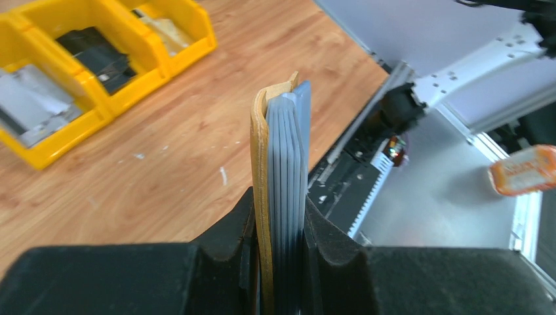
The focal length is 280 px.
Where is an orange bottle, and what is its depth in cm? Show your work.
Position in the image: (522, 174)
Edge pixels: (520, 151), (528, 192)
Size in pixels = sqrt((528 - 520)**2 + (192 - 151)**2) = 42 px
True size ~ 10.6 cm
Distance from the camera = focal length * true size / size in pixels = 280 * 10.6 / 42 = 70.7 cm
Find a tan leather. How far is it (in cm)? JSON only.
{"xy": [258, 161], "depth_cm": 8.2}
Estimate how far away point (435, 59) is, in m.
0.78
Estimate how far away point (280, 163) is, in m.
0.08
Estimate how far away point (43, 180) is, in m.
0.39
